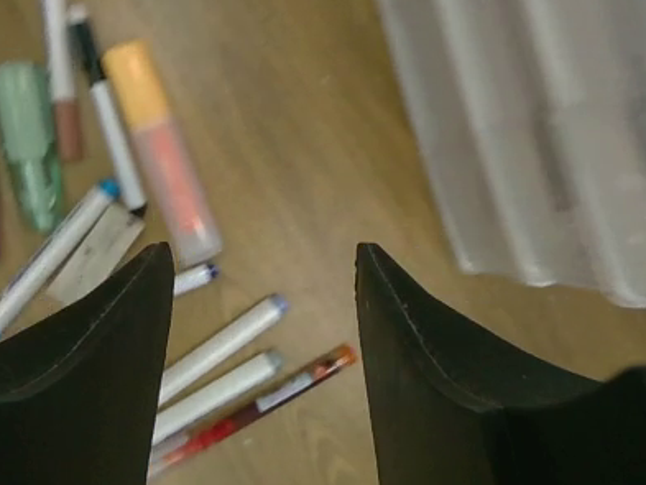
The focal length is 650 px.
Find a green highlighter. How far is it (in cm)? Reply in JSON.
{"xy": [18, 94], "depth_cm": 32.0}
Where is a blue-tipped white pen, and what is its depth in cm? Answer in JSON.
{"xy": [66, 235], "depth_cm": 32.4}
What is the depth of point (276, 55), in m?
0.359
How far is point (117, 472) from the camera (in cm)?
10.1
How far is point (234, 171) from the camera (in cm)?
35.0
